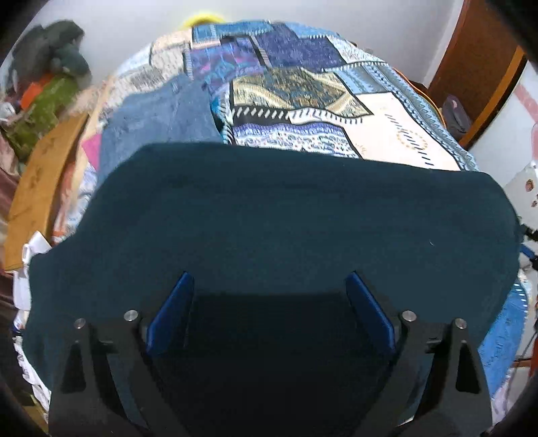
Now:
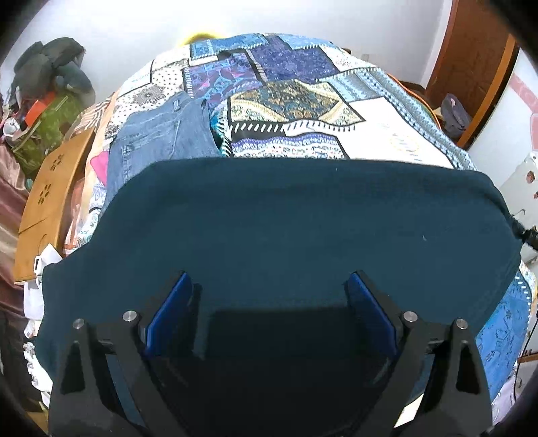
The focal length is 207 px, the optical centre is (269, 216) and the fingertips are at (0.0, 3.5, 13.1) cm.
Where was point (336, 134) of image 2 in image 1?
[343, 125]
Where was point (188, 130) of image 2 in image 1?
[187, 113]
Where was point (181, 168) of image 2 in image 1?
[180, 151]
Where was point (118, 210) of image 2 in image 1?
[110, 196]
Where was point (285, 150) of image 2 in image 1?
[290, 137]
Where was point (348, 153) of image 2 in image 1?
[355, 145]
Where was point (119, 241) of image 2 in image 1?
[108, 231]
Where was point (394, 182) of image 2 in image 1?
[400, 181]
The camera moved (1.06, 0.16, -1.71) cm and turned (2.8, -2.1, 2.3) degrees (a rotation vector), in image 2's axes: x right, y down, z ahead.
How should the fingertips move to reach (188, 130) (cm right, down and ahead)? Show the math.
In image 1: (187, 113)
Lens distortion: too large to triangulate
Depth by eye ~ 25.0 cm
Right of the camera ~ -11.0 cm
Down from the camera ~ -11.8 cm
From the fingertips = (right, down, depth) - fingertips = (-11.0, -11.8, 25.0) - (0.0, 3.5, 13.1) = (-11.0, -15.3, 11.9) cm
Is that point where the fingertips would close? no
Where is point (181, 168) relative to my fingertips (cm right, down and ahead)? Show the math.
In image 1: (180, 151)
Lens distortion: too large to triangulate
Depth by eye ~ 17.8 cm
Right of the camera ~ -8.2 cm
Down from the camera ~ -4.5 cm
From the fingertips = (right, down, depth) - fingertips = (-8.2, -4.5, 17.8) - (0.0, 3.5, 13.1) = (-8.2, -8.0, 4.7) cm
Is that point where the fingertips would close? no
